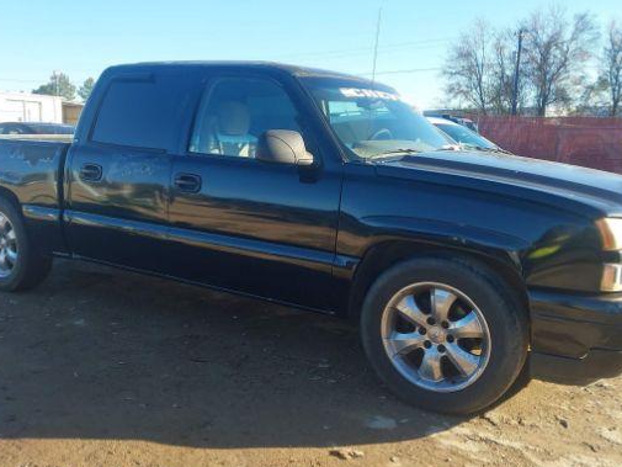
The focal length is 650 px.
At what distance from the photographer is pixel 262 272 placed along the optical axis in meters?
4.05

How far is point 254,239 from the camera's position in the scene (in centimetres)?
403

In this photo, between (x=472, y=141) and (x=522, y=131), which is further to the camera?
(x=522, y=131)

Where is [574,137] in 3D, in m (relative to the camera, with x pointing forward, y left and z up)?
(22.52, -8.98, 3.27)

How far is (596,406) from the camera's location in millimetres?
3728

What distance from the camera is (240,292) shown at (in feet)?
13.9

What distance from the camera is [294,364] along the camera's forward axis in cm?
421

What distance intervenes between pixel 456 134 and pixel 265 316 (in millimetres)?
6601

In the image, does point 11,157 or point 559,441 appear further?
point 11,157

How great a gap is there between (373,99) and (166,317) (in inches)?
89.7

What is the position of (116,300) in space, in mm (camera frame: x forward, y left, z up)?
(5527, 1657, -566)

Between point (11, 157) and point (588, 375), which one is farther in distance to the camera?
point (11, 157)

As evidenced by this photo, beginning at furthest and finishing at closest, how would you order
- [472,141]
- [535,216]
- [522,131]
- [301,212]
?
[522,131] → [472,141] → [301,212] → [535,216]

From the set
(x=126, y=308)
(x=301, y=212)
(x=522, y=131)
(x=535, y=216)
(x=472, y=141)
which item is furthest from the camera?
(x=522, y=131)

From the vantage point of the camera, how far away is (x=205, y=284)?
437 centimetres

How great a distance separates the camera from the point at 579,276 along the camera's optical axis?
3.10 m

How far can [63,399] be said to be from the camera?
3.57 m

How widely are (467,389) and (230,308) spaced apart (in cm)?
241

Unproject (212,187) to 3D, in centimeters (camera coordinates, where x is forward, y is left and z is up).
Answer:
(417, 63, 29)

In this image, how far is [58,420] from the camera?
10.9 feet

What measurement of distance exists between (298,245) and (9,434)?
182 cm

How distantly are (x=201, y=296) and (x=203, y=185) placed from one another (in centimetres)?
167

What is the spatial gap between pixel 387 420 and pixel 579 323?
3.56 ft
